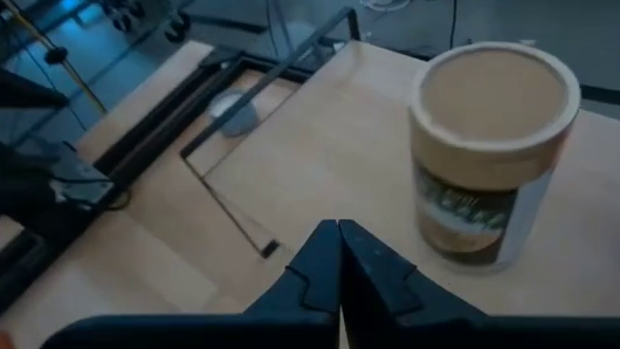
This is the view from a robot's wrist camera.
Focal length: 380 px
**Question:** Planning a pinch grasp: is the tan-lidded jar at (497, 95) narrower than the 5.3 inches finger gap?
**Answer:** Yep

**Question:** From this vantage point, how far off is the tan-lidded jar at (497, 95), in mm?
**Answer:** About 154 millimetres

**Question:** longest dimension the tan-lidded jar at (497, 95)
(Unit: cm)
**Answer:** About 10.9 centimetres

